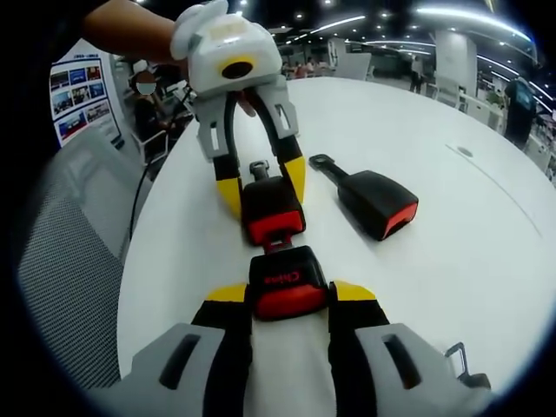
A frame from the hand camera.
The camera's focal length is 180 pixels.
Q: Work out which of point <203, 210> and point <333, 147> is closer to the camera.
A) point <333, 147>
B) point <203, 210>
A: B
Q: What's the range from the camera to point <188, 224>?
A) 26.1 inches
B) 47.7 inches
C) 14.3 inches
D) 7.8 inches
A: D
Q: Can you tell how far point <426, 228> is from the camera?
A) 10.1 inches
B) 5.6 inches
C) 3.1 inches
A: B
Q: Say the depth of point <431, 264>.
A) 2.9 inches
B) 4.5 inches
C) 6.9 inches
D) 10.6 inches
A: B
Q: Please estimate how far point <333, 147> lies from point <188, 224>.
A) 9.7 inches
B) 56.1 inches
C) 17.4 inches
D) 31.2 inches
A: A
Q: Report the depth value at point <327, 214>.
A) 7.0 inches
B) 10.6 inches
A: A
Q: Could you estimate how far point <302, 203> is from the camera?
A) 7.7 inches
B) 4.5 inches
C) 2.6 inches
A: A
